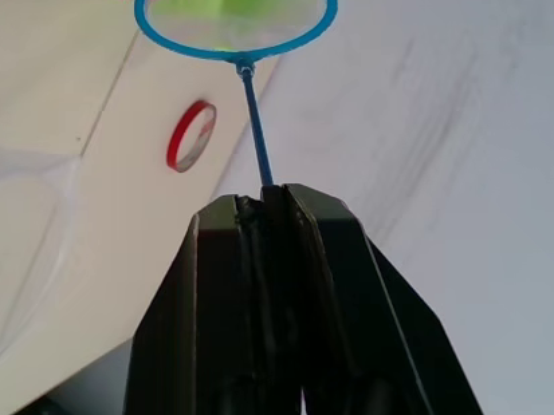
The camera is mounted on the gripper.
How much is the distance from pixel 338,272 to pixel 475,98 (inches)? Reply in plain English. The distance separating pixel 338,272 and pixel 475,98 is roughly 27.5 inches.
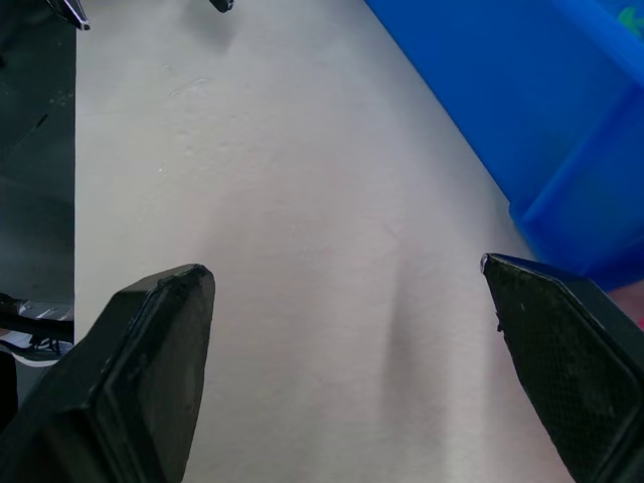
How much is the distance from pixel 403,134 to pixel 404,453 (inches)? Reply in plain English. The distance separating pixel 403,134 and pixel 404,453 is roughly 5.5 inches.
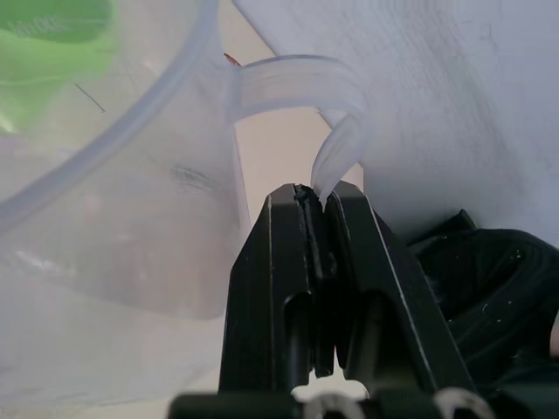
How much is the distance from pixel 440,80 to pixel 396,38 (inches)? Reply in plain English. The distance separating pixel 440,80 and pixel 396,38 is roughly 4.0 inches.
